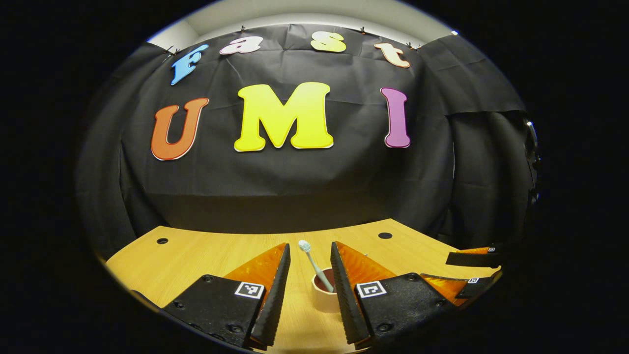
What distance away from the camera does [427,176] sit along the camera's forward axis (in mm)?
561

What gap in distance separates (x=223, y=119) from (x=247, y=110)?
0.097 metres

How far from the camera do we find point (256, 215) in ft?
1.650

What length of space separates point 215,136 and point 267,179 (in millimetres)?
264

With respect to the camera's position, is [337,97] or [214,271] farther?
[337,97]

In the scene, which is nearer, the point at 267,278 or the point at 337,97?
the point at 267,278

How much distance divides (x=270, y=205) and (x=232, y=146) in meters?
0.264

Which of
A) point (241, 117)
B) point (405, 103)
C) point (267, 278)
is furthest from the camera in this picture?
point (405, 103)

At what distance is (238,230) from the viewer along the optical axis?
49.5 centimetres

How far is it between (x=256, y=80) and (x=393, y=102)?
579 mm

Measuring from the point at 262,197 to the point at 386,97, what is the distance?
681 mm

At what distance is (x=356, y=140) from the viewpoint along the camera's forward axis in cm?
55.5

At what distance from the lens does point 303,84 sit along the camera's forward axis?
0.503 metres

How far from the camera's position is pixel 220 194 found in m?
0.465

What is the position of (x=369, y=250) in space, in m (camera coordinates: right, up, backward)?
(0.175, -0.244, -0.414)

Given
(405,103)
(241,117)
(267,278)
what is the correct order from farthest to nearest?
(405,103) → (241,117) → (267,278)

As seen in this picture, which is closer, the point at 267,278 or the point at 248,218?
the point at 267,278

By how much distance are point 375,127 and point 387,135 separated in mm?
61

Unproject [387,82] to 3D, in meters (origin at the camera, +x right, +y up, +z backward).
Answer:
(0.368, 0.539, -0.560)

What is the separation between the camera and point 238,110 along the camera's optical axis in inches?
18.68

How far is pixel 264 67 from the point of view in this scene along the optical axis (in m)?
0.473

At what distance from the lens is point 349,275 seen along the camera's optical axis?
0.084m

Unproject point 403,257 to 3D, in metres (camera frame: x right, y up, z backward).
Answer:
(0.262, -0.254, -0.345)
